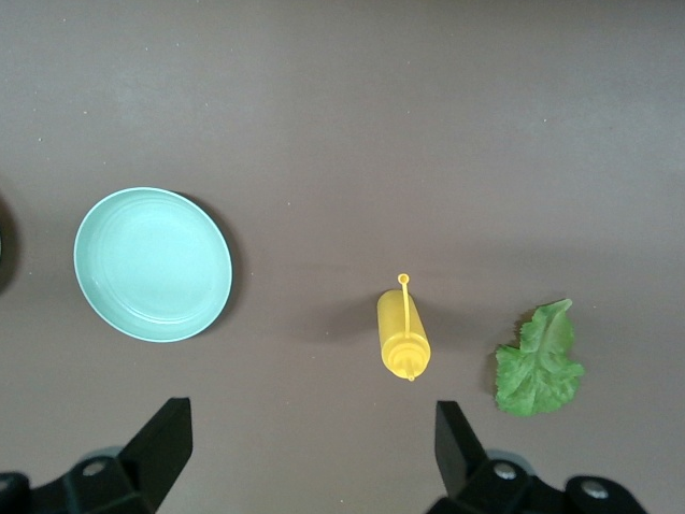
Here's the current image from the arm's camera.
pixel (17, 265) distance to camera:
54.9 cm
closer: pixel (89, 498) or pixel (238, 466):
pixel (89, 498)
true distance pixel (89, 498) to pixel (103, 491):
0.3 cm
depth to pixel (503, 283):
52.5 cm
